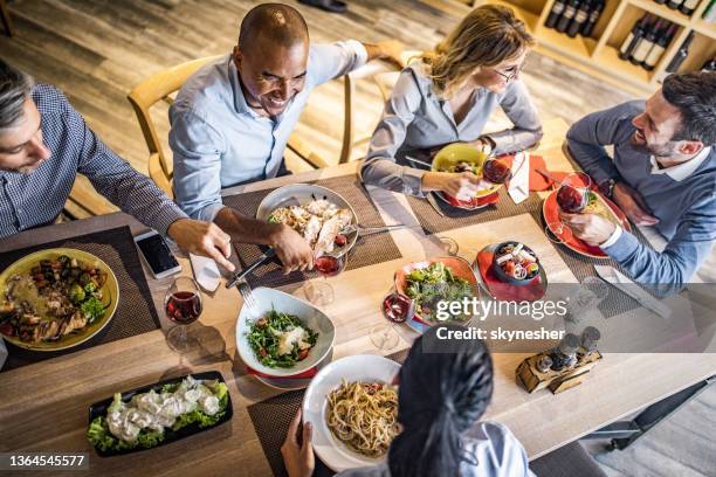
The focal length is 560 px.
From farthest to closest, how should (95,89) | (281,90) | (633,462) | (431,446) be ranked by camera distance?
(95,89) → (633,462) → (281,90) → (431,446)

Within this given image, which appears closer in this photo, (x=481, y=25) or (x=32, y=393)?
(x=32, y=393)

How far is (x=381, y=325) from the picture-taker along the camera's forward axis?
5.42 feet

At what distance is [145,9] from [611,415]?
3887mm

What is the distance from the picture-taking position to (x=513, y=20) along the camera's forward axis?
1.96 m

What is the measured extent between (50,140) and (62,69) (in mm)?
2208

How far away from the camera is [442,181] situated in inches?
73.4

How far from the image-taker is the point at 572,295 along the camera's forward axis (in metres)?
1.81

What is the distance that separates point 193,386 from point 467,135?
1449 mm

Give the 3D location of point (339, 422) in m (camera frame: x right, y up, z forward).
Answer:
(-0.05, -0.47, 1.42)

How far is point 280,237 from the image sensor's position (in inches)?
64.5

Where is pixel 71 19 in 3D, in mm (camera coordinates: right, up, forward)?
(-1940, 1488, 3789)

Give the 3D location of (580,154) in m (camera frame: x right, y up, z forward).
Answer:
(0.87, 0.33, 2.19)

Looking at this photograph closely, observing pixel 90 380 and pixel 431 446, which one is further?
pixel 90 380

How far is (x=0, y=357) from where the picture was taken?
4.61ft

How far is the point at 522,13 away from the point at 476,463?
13.0ft

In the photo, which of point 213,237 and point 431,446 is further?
point 213,237

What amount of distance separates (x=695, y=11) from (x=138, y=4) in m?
3.81

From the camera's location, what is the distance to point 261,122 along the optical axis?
75.2 inches

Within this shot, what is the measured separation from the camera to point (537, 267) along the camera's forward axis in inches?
70.6

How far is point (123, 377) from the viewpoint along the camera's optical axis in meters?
1.45

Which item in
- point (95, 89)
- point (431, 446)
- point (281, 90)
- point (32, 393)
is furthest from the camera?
point (95, 89)

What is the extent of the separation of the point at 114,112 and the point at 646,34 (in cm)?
369
